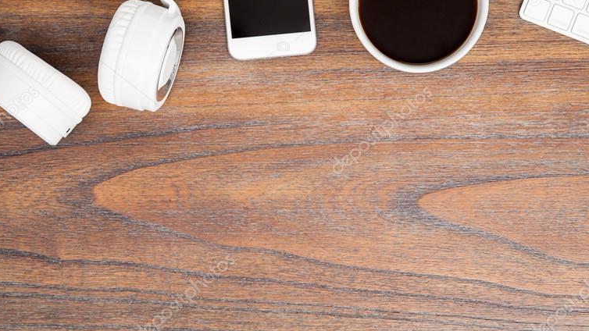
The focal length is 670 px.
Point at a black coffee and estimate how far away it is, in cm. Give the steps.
Location: (418, 5)
Edges: (359, 12), (475, 0)
Size in the image = √((475 − 359)² + (12 − 0)²) = 117 px
Physical size ≈ 8.5 cm
Depth = focal length × physical size / size in the image = 670 × 8.5 / 117 = 48.7 cm
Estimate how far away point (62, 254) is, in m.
0.53
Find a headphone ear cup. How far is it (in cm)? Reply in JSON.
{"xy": [33, 91], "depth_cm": 46.7}
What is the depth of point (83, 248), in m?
0.53
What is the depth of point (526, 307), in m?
0.53
